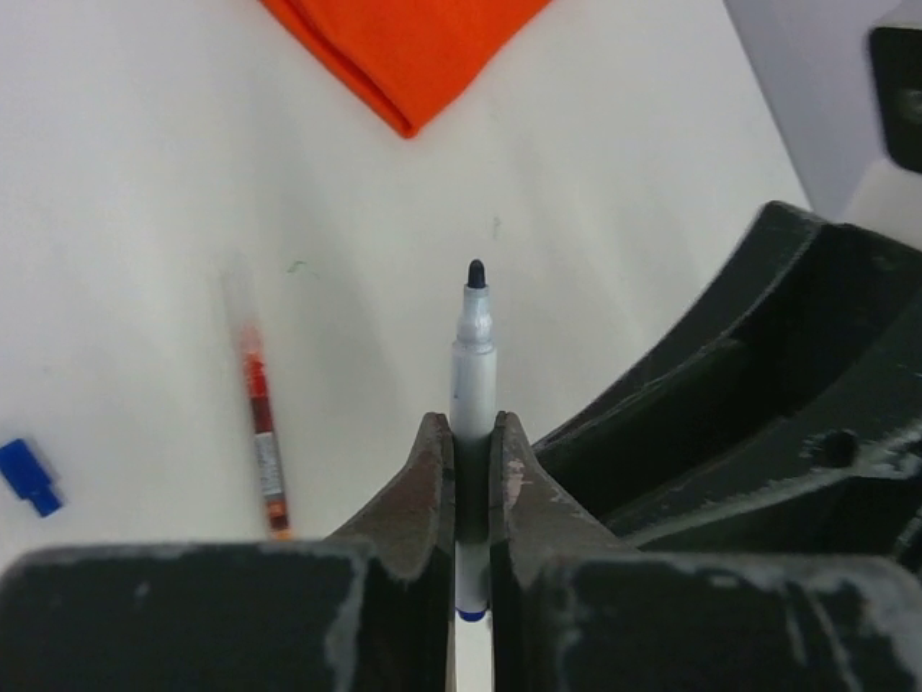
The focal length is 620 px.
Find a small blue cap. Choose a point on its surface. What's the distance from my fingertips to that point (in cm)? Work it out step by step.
Where the fingertips would meet: at (476, 426), depth ≈ 14.9 cm
Small blue cap: at (19, 467), depth ≈ 25.3 cm
Ahead = object depth - fingertip depth = 25.3 - 14.9 = 10.4 cm
Right of the fingertips ≈ -18.9 cm
Down from the fingertips ≈ 3.1 cm
Total distance = √(ahead² + right² + down²) = √(10.4² + (-18.9)² + 3.1²) = 21.8 cm
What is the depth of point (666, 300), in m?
0.468
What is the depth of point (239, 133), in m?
0.340
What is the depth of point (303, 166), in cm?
35.3
